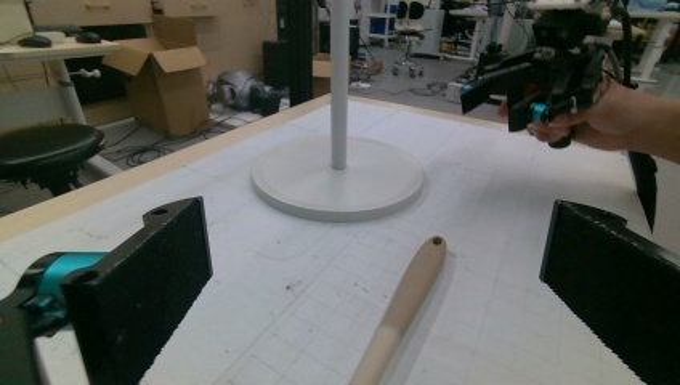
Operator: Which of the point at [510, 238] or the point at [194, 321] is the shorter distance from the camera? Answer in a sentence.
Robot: That would be the point at [194, 321].
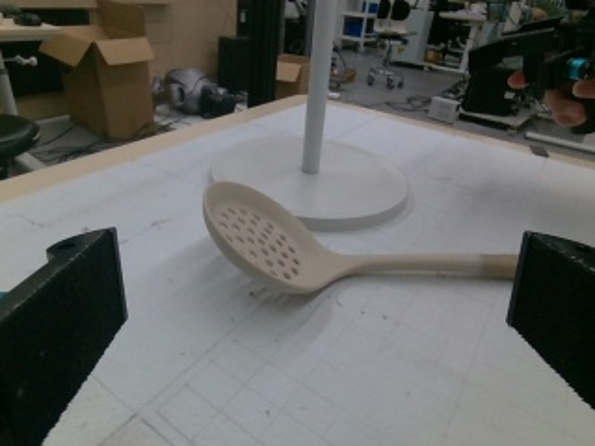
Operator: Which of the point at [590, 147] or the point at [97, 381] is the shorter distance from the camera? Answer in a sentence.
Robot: That would be the point at [97, 381].
